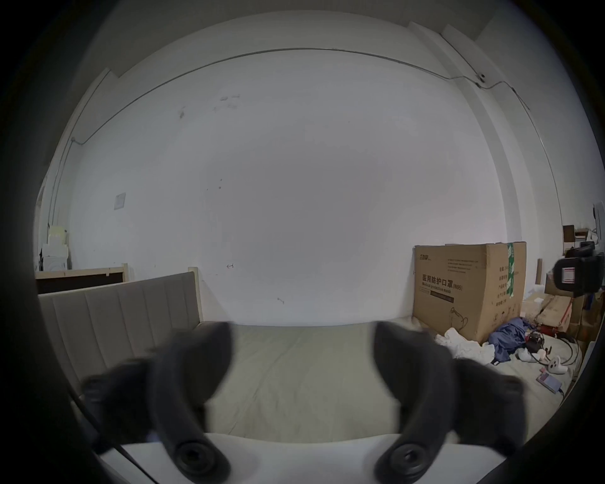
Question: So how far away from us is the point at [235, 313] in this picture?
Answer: approx. 43.6 in

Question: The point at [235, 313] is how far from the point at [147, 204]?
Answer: approx. 48.6 in

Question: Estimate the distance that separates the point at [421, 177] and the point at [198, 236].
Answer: approx. 67.4 in

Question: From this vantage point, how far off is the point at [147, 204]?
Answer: approx. 45.8 in

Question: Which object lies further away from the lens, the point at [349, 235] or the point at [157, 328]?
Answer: the point at [349, 235]

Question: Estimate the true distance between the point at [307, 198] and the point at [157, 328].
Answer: approx. 45.4 in

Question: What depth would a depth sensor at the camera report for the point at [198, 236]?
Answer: approx. 44.7 in

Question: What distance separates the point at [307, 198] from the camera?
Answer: approx. 44.4 in

